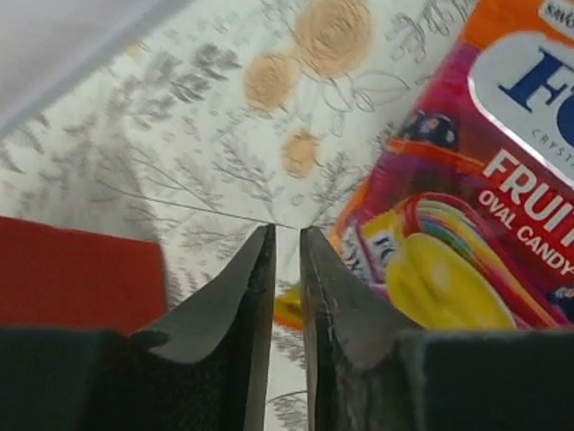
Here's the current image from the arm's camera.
Quick one: fingertip distance to the bag at 552,188?
The distance separating the bag at 552,188 from the fingertips is 0.082 meters.
